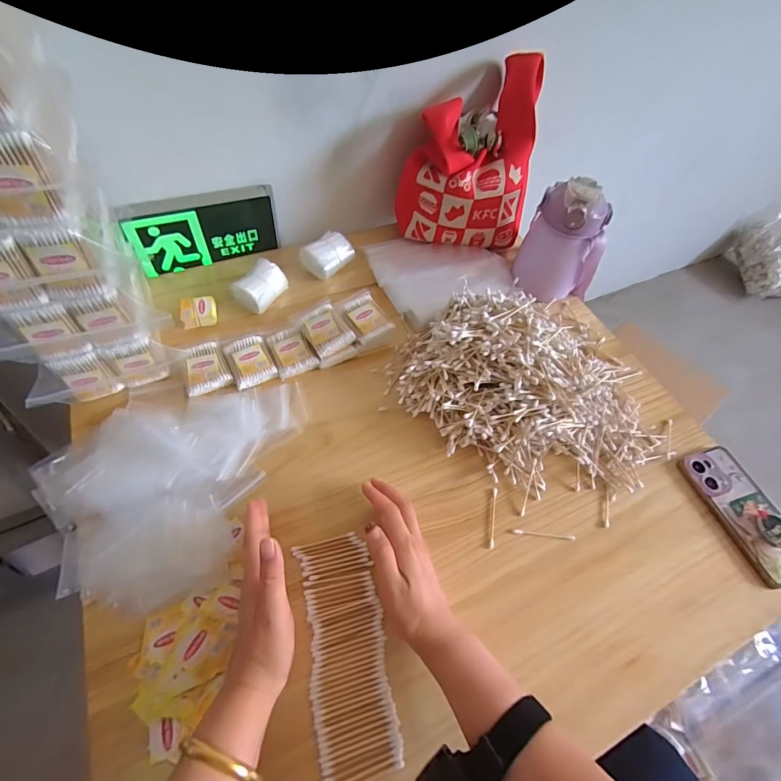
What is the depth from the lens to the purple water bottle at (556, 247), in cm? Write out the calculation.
Edge pixels: (591, 177), (538, 301)
Actual span across the line of sight ≈ 21.1 cm
Span in pixels = sqrt((591 - 538)^2 + (301 - 177)^2) = 135 px
Focal length ≈ 400 px
Distance from the camera = focal length * actual span / span in pixels = 400 * 21.1 / 135 = 62.5 cm
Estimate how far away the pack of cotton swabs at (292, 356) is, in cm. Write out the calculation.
Edge pixels: (283, 329), (301, 374)
Actual span across the line of sight ≈ 6.8 cm
Span in pixels = sqrt((301 - 283)^2 + (374 - 329)^2) = 48 px
Distance from the camera = focal length * actual span / span in pixels = 400 * 6.8 / 48 = 56.7 cm
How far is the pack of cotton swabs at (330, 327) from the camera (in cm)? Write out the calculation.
Edge pixels: (314, 308), (340, 350)
Actual span across the line of sight ≈ 7.2 cm
Span in pixels = sqrt((340 - 314)^2 + (350 - 308)^2) = 49 px
Distance from the camera = focal length * actual span / span in pixels = 400 * 7.2 / 49 = 58.8 cm
